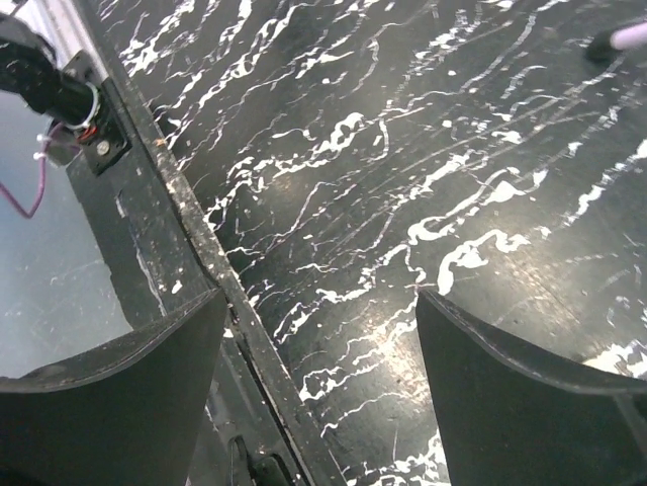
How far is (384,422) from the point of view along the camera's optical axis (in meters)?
0.340

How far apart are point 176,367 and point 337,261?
282mm

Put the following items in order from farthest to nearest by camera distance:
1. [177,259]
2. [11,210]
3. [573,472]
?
[11,210] → [177,259] → [573,472]

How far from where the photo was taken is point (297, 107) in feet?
1.378

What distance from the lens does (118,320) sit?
476 mm

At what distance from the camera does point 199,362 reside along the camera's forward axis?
120 mm

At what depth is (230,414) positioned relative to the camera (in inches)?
15.80

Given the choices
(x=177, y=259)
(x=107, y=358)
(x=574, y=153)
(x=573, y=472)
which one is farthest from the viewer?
(x=177, y=259)

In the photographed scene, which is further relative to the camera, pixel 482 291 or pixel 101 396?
pixel 482 291

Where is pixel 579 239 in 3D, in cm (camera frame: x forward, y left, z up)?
(30.4, -19.8, 0.6)

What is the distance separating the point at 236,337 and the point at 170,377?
332 mm

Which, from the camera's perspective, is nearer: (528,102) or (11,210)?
(528,102)

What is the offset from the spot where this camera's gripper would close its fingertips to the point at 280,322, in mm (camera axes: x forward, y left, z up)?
(244, 42, -55)

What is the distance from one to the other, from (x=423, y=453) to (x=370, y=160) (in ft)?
0.857

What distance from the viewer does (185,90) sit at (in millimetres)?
488

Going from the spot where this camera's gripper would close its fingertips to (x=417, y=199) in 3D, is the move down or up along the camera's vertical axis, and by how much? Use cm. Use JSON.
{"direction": "up", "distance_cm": 6.2}

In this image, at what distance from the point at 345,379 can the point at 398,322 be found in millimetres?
72

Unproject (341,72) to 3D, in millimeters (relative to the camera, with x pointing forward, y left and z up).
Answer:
(406, -18, 179)

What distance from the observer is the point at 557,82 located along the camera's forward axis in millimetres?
326

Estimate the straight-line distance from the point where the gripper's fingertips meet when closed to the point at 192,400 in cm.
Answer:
5.6

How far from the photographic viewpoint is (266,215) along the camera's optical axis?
1.367 ft

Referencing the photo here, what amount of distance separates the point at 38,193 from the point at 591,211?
679mm

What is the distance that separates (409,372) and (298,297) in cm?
12.5

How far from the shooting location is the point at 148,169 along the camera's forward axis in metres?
0.500

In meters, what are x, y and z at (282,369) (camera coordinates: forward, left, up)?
(0.396, 0.041, -0.122)

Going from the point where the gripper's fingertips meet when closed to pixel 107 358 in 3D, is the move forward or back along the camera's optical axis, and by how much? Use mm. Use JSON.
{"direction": "back", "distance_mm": 68}

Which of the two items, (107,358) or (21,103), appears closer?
(107,358)
